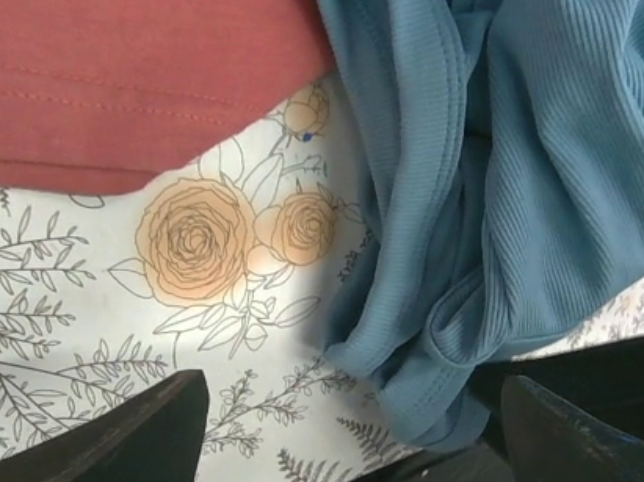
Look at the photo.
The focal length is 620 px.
If the flowered table cover at pixel column 27, row 309 were picked up and set down at the fabric at pixel column 560, row 89, it would have traveled across the image to the right.
In image terms, the vertical direction the fabric at pixel column 560, row 89 must move to reach the flowered table cover at pixel column 27, row 309 is down.
